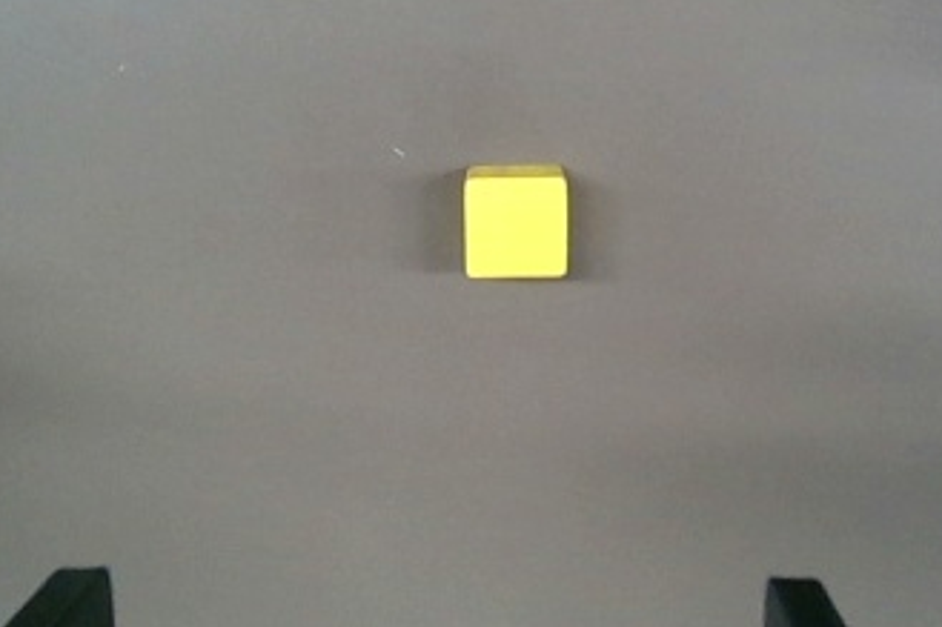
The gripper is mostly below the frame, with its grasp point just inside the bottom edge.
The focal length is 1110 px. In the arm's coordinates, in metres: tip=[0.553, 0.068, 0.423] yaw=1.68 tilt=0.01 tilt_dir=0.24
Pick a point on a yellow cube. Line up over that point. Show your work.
Yellow cube: pixel (511, 198)
Spot straight below the gripper: (491, 226)
Offset right in the picture ≈ 0.009 m
Offset up in the picture ≈ 0.013 m
Picture right, in the arm's axes = (cos(yaw), sin(yaw)) = (cos(1.68), sin(1.68)) = (-0.109, 0.994)
Picture up, in the arm's axes = (-sin(yaw), cos(yaw)) = (-0.994, -0.109)
Move = offset right · picture right + offset up · picture up = 0.009 · (-0.109, 0.994) + 0.013 · (-0.994, -0.109) = (-0.014, 0.008) m
Target = tip + move = (0.553, 0.068) + (-0.014, 0.008) = (0.539, 0.076) m
Distance to move = √((-0.014)² + 0.008²) = 0.016 m
Lined up already (within 0.02 m)? 0.016 < 0.02, so yes
